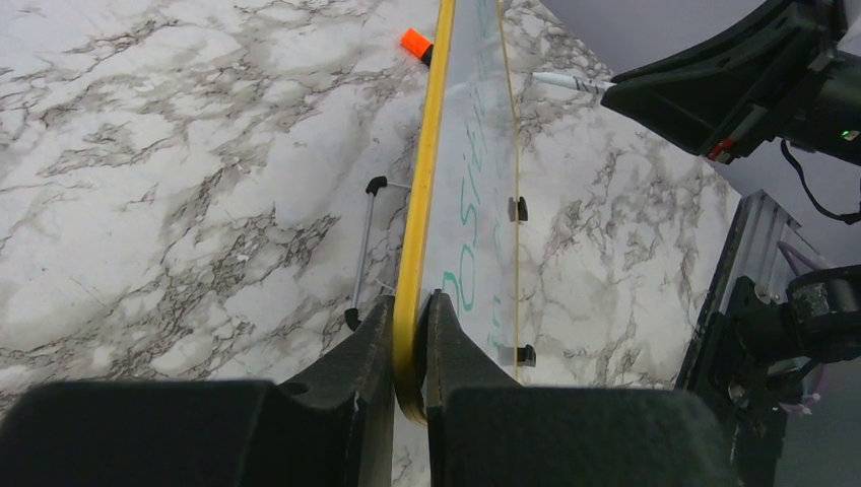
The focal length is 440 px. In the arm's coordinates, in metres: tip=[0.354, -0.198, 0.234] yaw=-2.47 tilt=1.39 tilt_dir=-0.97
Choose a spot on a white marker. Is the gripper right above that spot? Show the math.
White marker: pixel (587, 85)
Going straight down, the gripper lands at: (413, 304)
Gap right in the image ≈ 0.154 m
Gap up in the image ≈ 0.220 m
Image right, in the arm's axes = (cos(yaw), sin(yaw)) = (cos(-2.47), sin(-2.47)) = (-0.783, -0.622)
Image up, in the arm's axes = (-sin(yaw), cos(yaw)) = (0.622, -0.783)
Move = gap right × image right + gap up × image up = 0.154 × (-0.783, -0.622) + 0.220 × (0.622, -0.783) = (0.016, -0.268) m
Goal = tip + move = (0.354, -0.198) + (0.016, -0.268) = (0.370, -0.466) m
Distance to move = √(0.016² + (-0.268)²) = 0.268 m
Lined up (within 0.02 m)? 0.268 ≥ 0.02, so no
